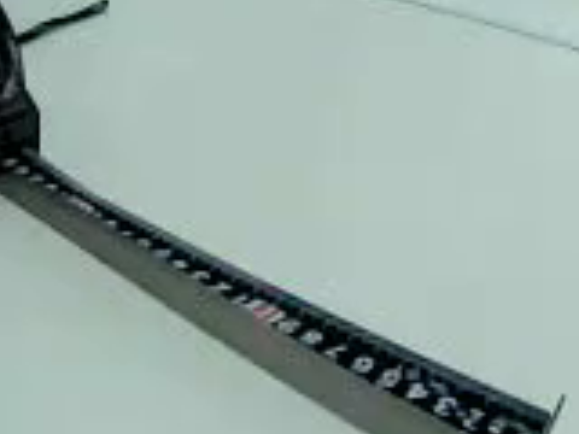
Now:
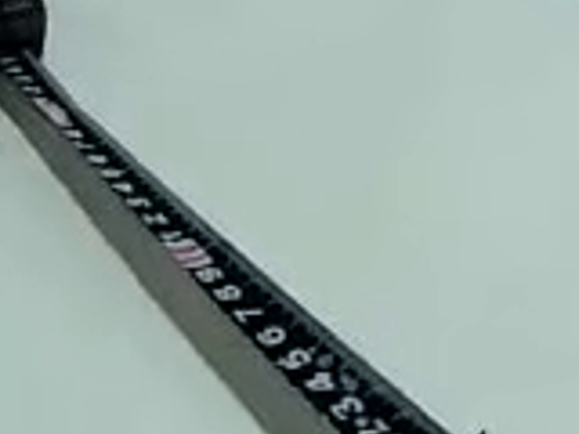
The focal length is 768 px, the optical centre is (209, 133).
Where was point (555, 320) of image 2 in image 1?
[563, 306]
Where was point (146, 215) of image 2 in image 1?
[211, 285]
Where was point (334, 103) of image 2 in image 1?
[318, 157]
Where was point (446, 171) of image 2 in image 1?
[434, 201]
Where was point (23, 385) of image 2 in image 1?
out of view
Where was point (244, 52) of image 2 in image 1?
[220, 122]
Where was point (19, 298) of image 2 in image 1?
[118, 380]
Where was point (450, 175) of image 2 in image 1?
[438, 204]
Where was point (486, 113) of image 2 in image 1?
[447, 145]
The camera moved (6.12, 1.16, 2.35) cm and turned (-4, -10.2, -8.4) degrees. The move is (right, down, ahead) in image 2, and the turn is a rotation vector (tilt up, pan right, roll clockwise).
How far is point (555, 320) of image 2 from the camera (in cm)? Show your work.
Match in image 1: (563, 306)
Lens distortion: too large to triangulate
Depth ≈ 21.8 cm
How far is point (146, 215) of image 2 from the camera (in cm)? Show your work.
Match in image 1: (211, 285)
Lens distortion: small
With the camera's turn undone = (211, 285) rotated by (4, 10.2, 8.4) degrees = (329, 240)
Shift in x = 329 - 146 = 183 px
Pixels from centre = 329 - 209 = 120 px
Depth = (focal length · move right - pixels from centre · move ahead) / shift = (768 · 6.12 - 120 · 2.35) / 183 = (4700.16 - 282) / 183 = 4418.16 / 183 = 24.1 cm
